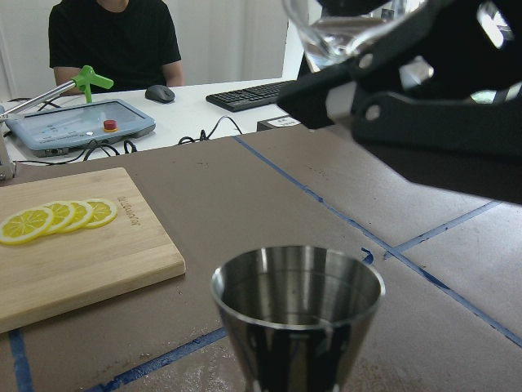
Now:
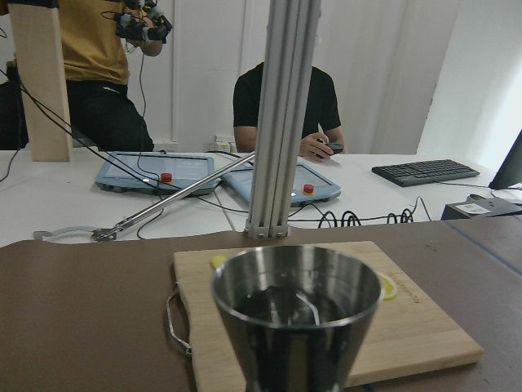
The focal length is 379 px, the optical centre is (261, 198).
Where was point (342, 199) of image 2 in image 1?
[159, 132]
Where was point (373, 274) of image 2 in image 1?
on the gripper
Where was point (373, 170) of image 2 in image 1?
[207, 98]
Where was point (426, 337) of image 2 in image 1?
[119, 260]
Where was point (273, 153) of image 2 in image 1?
out of view
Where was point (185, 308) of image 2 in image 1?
out of view
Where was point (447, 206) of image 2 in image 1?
[259, 123]
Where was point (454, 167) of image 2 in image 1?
hidden
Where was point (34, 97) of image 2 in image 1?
out of view
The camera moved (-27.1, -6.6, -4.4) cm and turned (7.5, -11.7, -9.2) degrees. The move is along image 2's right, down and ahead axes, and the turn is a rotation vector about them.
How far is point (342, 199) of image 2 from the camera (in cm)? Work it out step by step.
Match in image 1: (159, 132)
Lens distortion: small
With the camera's turn undone = (159, 132) rotated by (-7.5, 11.7, 9.2) degrees = (247, 175)
Disparity in x = 247 - 342 = -95 px
Pixels from centre = 247 - 261 = -14 px
Depth = (focal length * move right - pixels from centre * move ahead) / disparity = (379 * (-27.1) - (-14) * (-4.4)) / (-95) = (-10270.9 - 61.6) / (-95) = -10332.5 / (-95) = 108.8 cm
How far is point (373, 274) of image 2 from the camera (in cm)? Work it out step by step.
Match in image 1: it moves with the camera, so can't triangulate
Estimated depth ≈ 12.1 cm
